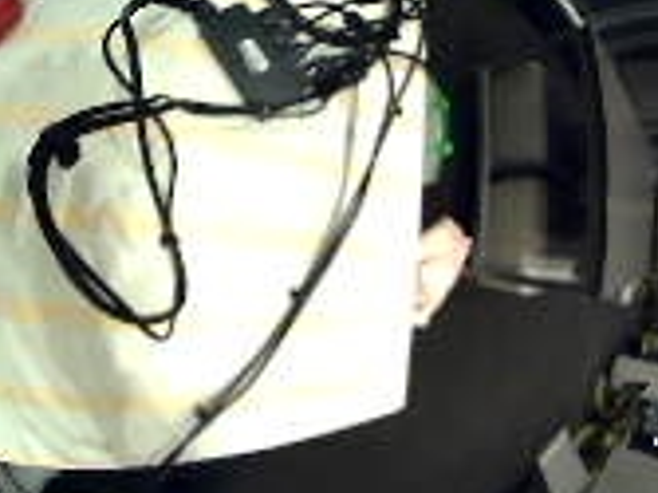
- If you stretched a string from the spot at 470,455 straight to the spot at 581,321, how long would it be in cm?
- 69.5 centimetres
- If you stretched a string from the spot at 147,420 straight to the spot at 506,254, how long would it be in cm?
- 113.3 centimetres
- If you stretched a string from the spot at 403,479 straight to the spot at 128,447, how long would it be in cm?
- 89.3 centimetres
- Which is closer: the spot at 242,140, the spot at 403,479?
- the spot at 242,140
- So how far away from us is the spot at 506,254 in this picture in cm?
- 103.1 centimetres
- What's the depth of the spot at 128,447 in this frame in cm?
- 19.0 centimetres
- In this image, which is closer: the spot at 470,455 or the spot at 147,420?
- the spot at 147,420
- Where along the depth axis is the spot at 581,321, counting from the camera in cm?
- 102.7 centimetres
